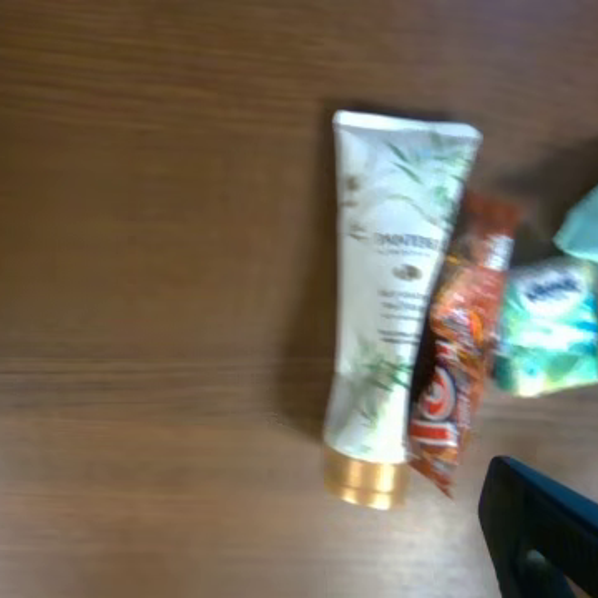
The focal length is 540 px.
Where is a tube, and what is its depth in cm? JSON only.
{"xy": [404, 158], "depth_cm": 28.7}
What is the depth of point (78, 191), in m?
0.306
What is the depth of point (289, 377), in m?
0.336
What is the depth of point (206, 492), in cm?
35.0
